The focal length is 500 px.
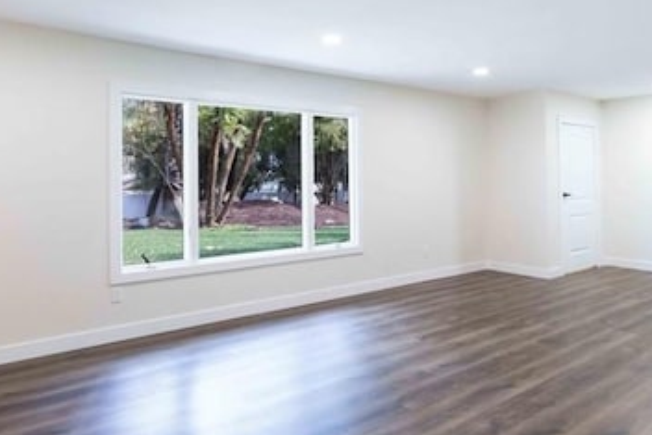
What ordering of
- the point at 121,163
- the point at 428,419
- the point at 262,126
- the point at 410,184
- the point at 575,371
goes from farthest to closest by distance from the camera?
1. the point at 410,184
2. the point at 262,126
3. the point at 121,163
4. the point at 575,371
5. the point at 428,419

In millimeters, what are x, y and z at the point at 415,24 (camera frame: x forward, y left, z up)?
(3667, -702, 1495)

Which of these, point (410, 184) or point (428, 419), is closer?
point (428, 419)

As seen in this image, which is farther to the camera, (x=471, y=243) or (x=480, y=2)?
(x=471, y=243)

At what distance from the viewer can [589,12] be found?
129 inches

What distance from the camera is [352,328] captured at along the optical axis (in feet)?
14.9

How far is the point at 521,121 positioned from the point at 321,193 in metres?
3.06

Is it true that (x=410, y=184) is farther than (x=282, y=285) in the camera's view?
Yes

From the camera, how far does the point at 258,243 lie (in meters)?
5.32

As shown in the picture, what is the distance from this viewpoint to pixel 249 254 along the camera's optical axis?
5.18 meters

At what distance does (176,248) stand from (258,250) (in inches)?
32.7

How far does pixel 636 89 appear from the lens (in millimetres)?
6147

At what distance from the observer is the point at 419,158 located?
6.43m

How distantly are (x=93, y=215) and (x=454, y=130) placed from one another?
4635 millimetres

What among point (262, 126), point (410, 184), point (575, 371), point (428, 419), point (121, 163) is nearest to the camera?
point (428, 419)

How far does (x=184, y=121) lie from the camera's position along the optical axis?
4.73m

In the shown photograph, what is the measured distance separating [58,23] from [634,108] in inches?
280

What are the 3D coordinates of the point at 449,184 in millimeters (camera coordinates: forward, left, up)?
(6737, -1720, 480)

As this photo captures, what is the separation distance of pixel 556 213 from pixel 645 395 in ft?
12.4

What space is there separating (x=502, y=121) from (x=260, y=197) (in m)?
3.76

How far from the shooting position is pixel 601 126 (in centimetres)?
710

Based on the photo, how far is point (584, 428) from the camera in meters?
2.69

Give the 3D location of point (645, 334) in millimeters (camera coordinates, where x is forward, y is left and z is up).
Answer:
(4123, -2707, -971)
